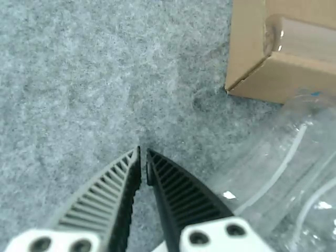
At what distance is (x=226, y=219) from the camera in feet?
0.265

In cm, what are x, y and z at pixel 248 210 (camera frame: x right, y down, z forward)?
(5.1, 5.2, 14.9)

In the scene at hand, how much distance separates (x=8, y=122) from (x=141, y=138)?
89 mm

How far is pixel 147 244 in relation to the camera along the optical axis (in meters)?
0.151

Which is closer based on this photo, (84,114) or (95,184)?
(95,184)

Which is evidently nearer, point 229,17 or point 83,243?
point 83,243

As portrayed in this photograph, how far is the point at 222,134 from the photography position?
17.2cm

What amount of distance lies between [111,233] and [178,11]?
172 millimetres

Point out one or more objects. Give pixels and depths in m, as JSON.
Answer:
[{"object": "bottles", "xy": [294, 174], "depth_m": 0.158}]

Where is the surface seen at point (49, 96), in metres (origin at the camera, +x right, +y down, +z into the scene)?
(-0.082, -0.022, 0.164)

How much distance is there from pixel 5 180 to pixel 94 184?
0.292 ft

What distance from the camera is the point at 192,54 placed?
0.183 meters

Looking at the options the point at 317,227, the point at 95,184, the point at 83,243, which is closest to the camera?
the point at 83,243

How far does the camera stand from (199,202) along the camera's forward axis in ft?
0.300

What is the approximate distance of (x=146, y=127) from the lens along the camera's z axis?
16.7 cm

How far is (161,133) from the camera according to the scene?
0.167 meters

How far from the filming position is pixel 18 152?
15.5cm

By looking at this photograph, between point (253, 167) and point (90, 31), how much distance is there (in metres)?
0.152
